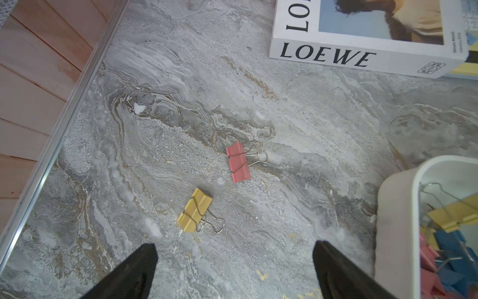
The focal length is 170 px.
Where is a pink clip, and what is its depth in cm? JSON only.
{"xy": [237, 162], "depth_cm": 23.7}
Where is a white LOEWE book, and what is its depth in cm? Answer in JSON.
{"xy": [362, 56], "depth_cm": 25.2}
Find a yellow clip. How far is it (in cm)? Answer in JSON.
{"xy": [194, 217], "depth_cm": 21.9}
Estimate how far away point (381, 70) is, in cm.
26.8
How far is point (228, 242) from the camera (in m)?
0.227
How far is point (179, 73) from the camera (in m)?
0.288
